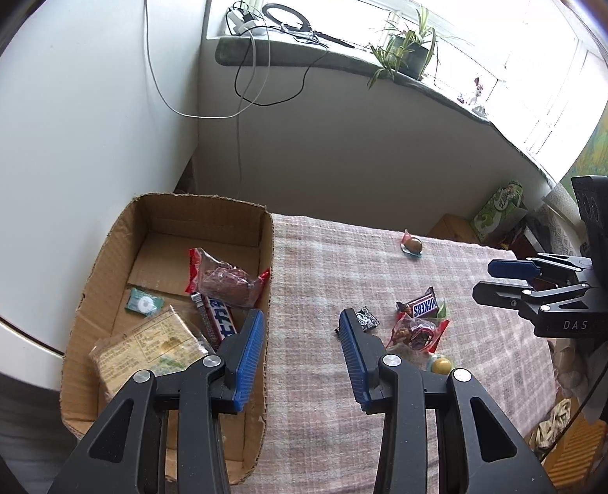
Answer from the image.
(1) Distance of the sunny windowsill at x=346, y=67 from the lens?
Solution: Roughly 45.9 cm
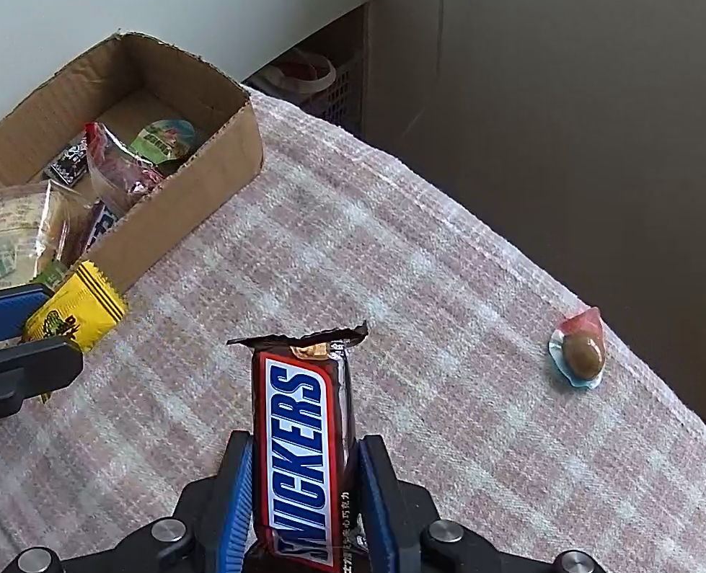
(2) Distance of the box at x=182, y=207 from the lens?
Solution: Roughly 23.6 cm
